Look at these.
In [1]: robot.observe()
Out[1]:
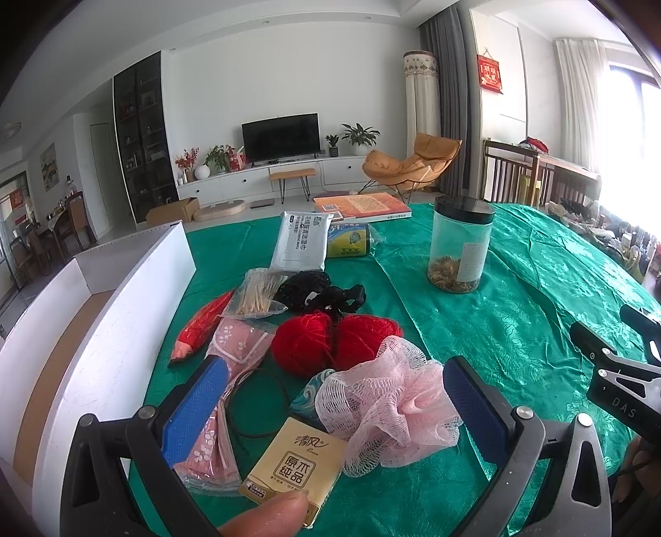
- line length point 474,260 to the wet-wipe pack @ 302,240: 9.5 inches.
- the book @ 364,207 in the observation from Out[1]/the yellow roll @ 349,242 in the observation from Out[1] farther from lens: The book.
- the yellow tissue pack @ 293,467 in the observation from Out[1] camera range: 5.4 inches.
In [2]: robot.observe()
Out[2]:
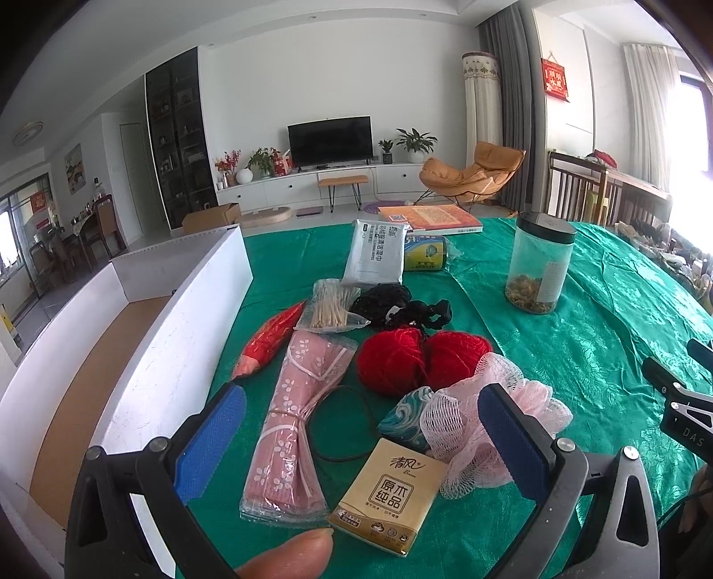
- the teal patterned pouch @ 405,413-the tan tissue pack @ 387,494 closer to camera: The tan tissue pack.
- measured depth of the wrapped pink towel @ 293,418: 7.6 inches.
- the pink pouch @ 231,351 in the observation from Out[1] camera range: 9.1 inches.
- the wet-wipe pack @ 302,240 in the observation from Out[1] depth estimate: 14.5 inches.
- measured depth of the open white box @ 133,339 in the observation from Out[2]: 12.7 inches.
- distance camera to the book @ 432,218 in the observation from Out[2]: 22.1 inches.
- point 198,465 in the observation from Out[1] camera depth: 5.1 inches.
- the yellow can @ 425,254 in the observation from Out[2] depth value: 15.4 inches.
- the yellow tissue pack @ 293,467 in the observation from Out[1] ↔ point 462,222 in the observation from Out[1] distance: 11.8 inches.
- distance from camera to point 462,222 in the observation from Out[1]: 10.7 inches.
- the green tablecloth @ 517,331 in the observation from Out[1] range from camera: 9.9 inches.
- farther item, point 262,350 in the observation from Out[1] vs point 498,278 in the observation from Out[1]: Point 498,278 in the observation from Out[1].
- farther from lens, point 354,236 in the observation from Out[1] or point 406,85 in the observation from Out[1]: Point 406,85 in the observation from Out[1].
